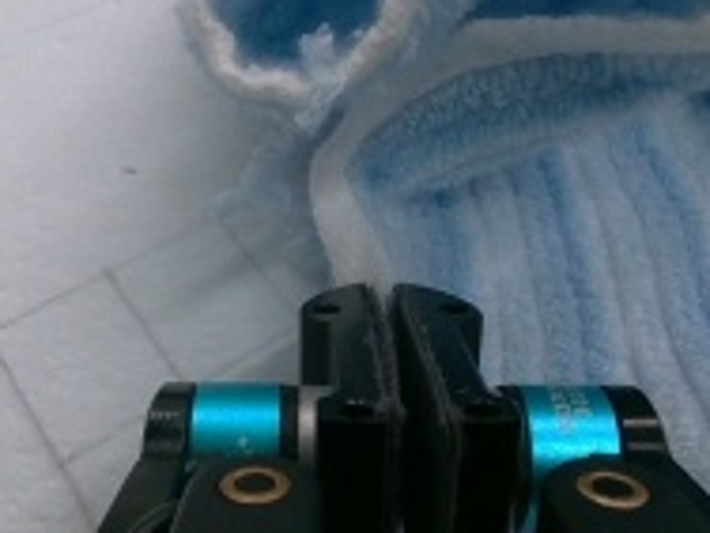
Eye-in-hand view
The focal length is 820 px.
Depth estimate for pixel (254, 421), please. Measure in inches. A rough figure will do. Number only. 3
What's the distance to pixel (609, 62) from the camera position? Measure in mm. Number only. 126
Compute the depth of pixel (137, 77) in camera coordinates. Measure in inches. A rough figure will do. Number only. 6
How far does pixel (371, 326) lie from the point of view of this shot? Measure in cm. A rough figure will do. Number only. 9
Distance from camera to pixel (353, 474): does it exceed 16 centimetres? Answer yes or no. no
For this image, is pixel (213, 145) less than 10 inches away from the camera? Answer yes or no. yes
